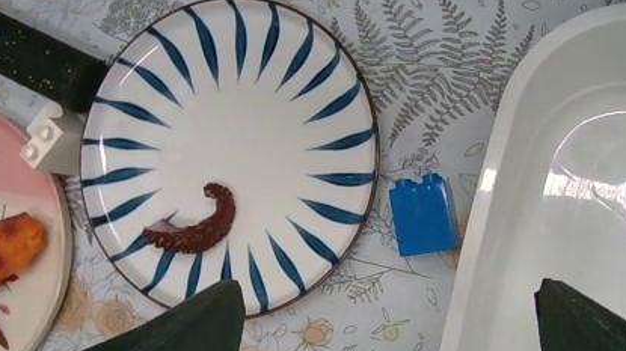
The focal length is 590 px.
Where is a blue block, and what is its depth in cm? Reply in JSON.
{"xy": [421, 207], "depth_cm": 32.5}
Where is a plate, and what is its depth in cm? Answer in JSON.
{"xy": [237, 94], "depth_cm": 37.9}
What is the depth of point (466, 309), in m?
0.272
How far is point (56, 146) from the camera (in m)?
0.375
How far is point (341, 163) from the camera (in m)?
0.361
